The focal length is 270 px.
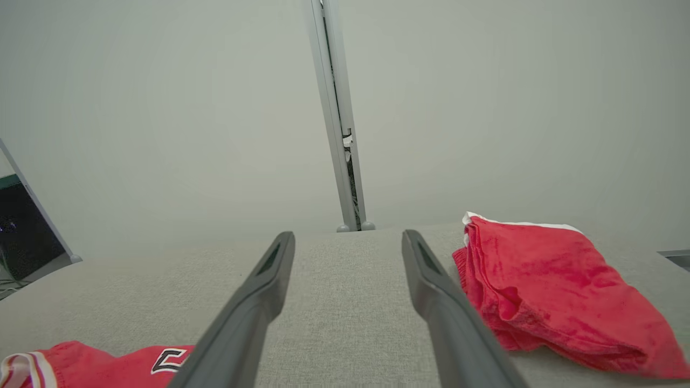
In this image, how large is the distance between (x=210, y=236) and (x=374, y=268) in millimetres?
653

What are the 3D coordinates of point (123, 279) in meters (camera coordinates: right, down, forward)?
(-0.357, 0.102, 0.418)

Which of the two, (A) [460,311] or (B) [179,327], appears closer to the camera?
(A) [460,311]

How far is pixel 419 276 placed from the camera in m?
0.08

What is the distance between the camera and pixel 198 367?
56 mm

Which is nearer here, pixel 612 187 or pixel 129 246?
pixel 612 187

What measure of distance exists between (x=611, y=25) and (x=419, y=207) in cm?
54.8

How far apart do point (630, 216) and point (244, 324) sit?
0.98 metres

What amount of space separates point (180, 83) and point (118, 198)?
0.41 m

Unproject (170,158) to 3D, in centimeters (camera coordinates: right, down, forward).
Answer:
(-47.5, -15.7, 71.6)

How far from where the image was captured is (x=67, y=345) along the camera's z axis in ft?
0.83

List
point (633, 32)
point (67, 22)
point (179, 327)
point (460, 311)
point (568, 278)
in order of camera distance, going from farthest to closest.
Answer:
point (67, 22), point (633, 32), point (179, 327), point (568, 278), point (460, 311)

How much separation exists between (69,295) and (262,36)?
23.96 inches

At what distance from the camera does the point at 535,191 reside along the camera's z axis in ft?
2.20

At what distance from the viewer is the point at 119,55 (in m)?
0.62

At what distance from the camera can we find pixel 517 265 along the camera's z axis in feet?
0.77

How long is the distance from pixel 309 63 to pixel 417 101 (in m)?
0.26

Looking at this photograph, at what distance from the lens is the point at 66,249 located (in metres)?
0.88

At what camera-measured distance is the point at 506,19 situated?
527mm

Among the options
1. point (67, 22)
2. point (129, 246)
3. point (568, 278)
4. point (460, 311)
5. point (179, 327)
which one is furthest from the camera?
point (129, 246)

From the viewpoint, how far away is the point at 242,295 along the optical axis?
75mm

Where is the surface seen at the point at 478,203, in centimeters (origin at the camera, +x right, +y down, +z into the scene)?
(35.3, -3.1, 70.0)

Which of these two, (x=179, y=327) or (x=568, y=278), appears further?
(x=179, y=327)
